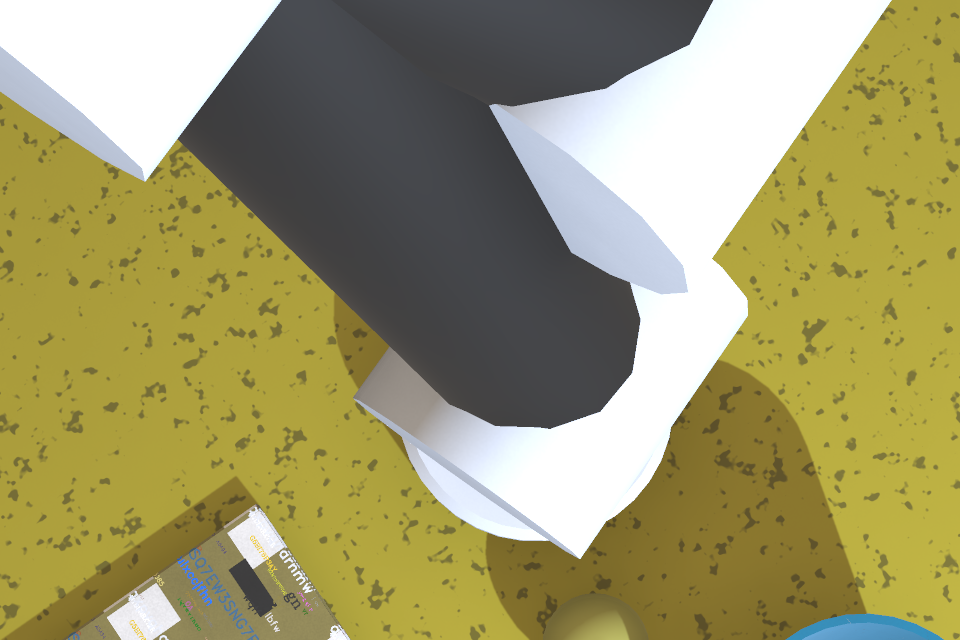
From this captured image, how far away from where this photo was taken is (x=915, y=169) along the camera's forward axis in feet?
2.102

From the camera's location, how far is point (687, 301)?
42.7 centimetres

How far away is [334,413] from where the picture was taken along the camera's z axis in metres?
0.627

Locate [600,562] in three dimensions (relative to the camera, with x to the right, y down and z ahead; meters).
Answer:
(0.047, 0.094, 0.619)

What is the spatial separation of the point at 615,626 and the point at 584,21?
36.2cm

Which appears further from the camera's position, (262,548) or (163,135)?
(262,548)

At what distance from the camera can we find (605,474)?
1.410ft

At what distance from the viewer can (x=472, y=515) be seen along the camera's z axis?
0.588 meters

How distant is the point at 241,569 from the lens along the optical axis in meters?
0.608

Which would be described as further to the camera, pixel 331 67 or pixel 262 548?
pixel 262 548

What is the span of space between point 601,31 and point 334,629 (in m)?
0.390

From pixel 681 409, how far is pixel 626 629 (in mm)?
154

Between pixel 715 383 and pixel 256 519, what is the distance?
0.186m

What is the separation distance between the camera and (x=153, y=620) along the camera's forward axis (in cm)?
60.6

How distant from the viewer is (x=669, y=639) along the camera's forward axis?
61.5 cm

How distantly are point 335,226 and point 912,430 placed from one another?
1.310ft

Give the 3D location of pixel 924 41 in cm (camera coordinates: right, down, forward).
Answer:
(18.1, -11.3, 64.8)

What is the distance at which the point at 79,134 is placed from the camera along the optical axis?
8.21 inches

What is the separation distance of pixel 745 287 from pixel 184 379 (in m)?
0.225

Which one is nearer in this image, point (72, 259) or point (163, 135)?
point (163, 135)

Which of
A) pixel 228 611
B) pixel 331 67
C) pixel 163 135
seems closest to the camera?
pixel 163 135

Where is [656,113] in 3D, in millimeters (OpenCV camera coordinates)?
(31, -36, 277)

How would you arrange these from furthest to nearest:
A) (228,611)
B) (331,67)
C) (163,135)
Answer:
(228,611) → (331,67) → (163,135)
